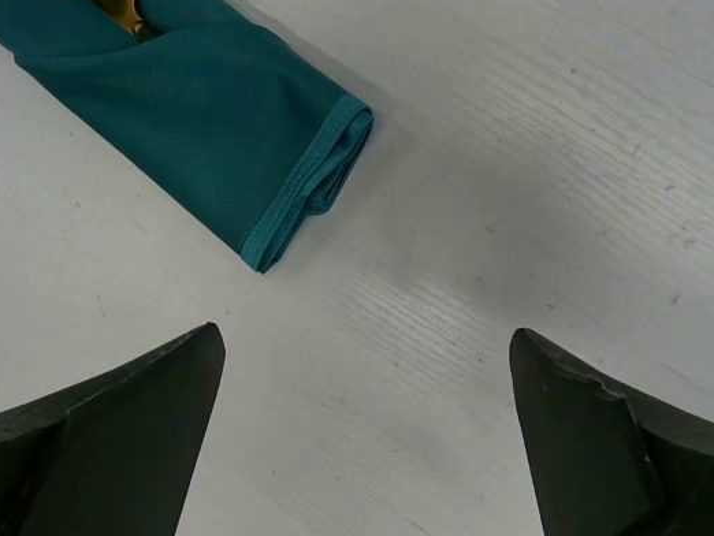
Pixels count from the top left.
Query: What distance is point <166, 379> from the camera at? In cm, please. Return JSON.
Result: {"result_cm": 11.4}
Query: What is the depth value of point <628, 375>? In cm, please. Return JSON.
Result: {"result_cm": 21.5}
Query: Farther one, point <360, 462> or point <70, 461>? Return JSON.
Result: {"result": "point <360, 462>"}
